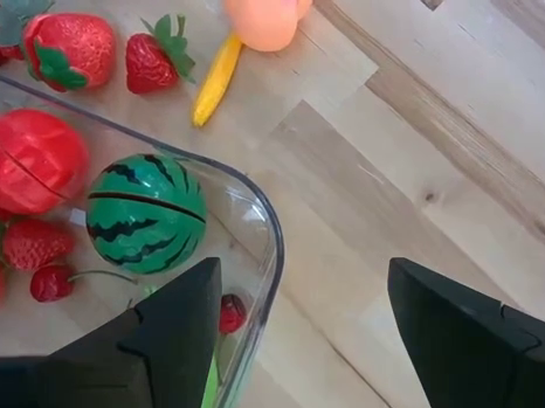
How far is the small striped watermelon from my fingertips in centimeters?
10.4 centimeters
